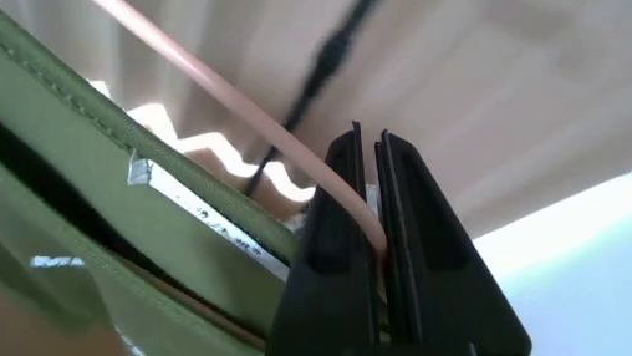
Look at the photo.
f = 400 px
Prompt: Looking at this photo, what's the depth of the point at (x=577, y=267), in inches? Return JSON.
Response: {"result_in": 35.3}

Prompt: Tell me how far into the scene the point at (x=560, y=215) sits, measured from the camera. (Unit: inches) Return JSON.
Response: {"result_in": 38.1}

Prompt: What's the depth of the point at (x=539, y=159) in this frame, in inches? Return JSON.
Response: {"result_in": 34.6}

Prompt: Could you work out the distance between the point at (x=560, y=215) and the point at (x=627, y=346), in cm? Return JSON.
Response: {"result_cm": 31.3}

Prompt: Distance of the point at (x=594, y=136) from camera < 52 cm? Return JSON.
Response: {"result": false}

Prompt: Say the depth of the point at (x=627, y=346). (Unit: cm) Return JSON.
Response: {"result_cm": 76.9}

